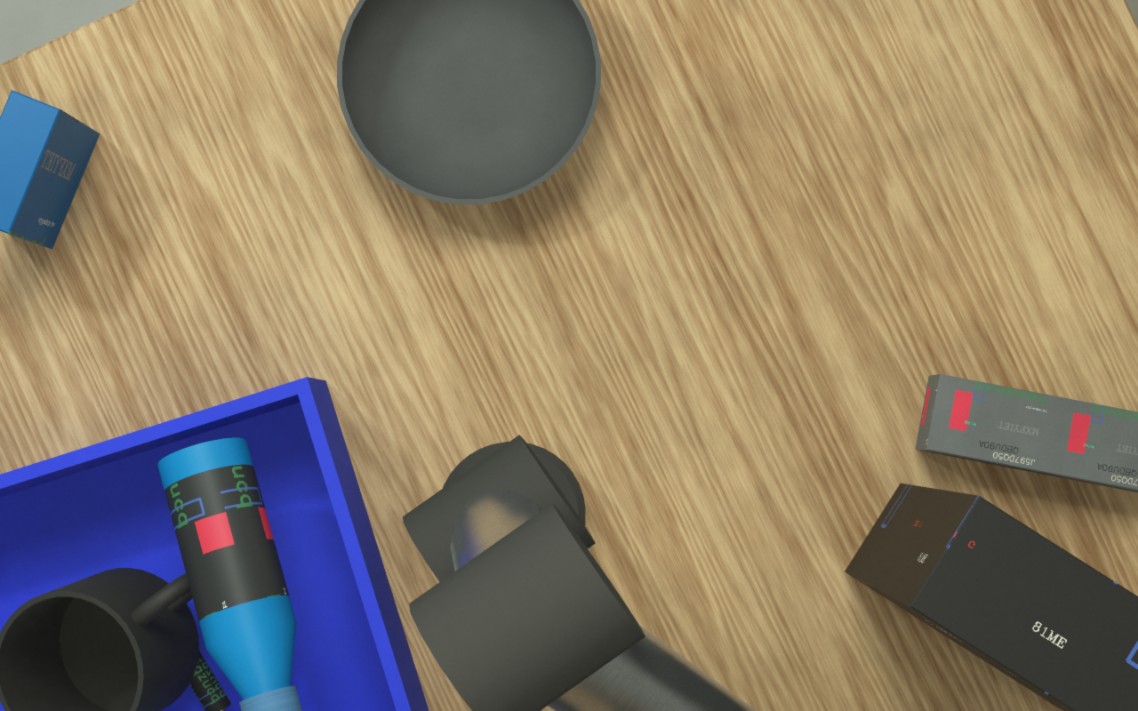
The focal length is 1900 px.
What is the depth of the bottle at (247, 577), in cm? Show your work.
Actual size: about 4.8 cm
Edges: (191, 593), (281, 568)
Size in pixels = sqrt((281 - 191)^2 + (593 - 568)^2) = 93 px
Depth = focal length * actual size / size in pixels = 1900 * 4.8 / 93 = 98.1 cm
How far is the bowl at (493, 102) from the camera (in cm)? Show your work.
Actual size: about 14.4 cm
Edges: (340, 102), (597, 102)
Size in pixels = 597 - 340 = 257 px
Depth = focal length * actual size / size in pixels = 1900 * 14.4 / 257 = 106.5 cm
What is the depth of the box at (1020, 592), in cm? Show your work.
Actual size: about 6.2 cm
Edges: (979, 658), (1053, 542)
Size in pixels = sqrt((1053 - 979)^2 + (658 - 542)^2) = 138 px
Depth = focal length * actual size / size in pixels = 1900 * 6.2 / 138 = 85.4 cm
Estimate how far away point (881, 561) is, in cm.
100.0
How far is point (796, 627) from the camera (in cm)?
108.8
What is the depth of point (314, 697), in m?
1.085
